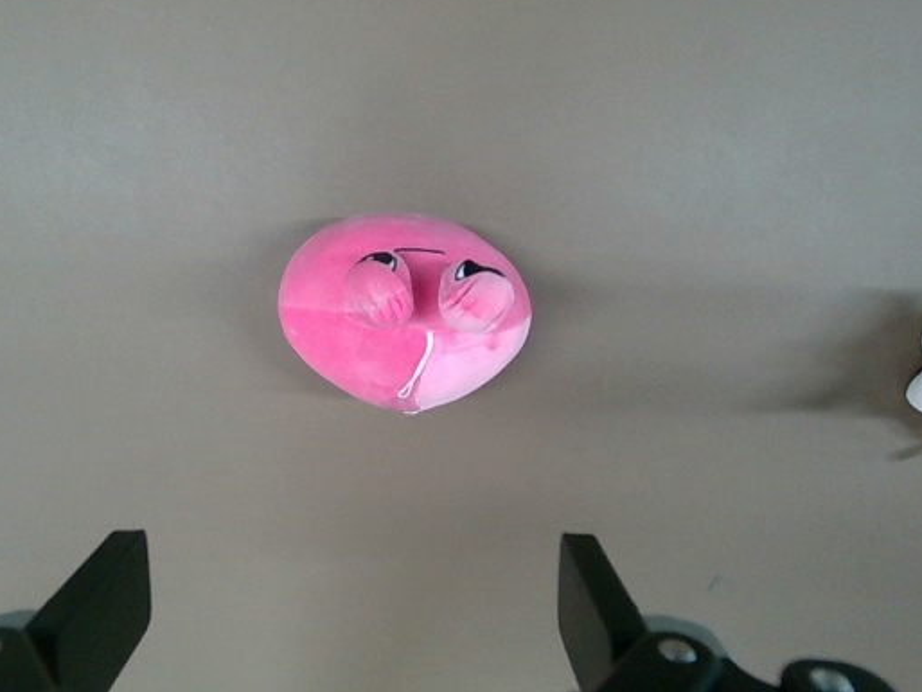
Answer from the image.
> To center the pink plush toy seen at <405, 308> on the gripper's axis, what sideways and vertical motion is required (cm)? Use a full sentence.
The alignment correction needed for the pink plush toy seen at <405, 308> in the gripper's own frame is 1.4 centimetres to the right and 4.2 centimetres up.
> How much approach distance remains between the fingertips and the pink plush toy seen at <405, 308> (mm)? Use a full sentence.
The fingertips would come level with the pink plush toy seen at <405, 308> after a forward move of 260 millimetres.
